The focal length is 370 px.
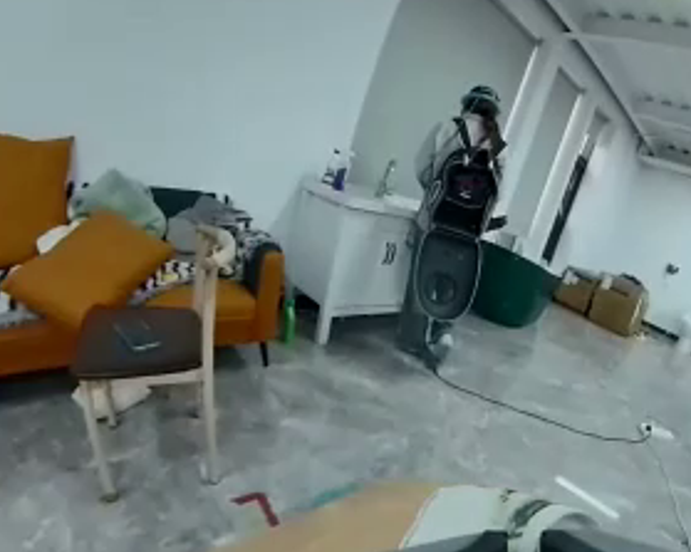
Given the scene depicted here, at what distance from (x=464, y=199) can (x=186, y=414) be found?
159.0cm

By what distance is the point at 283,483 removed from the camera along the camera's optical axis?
115.0cm

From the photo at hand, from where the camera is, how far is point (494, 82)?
2.897 meters

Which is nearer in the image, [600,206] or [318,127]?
[318,127]

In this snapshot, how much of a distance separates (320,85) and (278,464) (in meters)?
1.890

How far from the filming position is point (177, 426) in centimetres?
134.8

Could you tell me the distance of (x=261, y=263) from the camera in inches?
64.00

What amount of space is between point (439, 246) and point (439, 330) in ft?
1.702

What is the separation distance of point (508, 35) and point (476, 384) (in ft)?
9.357

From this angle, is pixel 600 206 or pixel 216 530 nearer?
pixel 216 530

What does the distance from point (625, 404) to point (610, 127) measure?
3.918 m

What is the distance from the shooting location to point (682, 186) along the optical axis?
3.956 m

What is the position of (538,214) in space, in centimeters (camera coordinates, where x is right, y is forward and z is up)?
(211.7, 392.3, 78.5)

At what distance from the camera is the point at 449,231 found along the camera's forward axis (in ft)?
6.416

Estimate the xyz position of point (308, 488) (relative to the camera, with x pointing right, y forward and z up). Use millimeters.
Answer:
(-159, 1134, -654)

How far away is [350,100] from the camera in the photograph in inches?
89.36

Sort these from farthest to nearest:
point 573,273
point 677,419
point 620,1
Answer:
point 573,273
point 620,1
point 677,419

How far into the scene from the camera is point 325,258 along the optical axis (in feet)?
6.842

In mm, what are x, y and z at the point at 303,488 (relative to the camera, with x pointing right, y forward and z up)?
(-174, 1135, -653)

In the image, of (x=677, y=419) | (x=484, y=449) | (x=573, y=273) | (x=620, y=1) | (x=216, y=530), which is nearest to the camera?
(x=216, y=530)

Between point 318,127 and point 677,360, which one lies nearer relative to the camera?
point 318,127

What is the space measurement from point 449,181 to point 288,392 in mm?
1293

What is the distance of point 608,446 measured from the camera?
4.650 feet
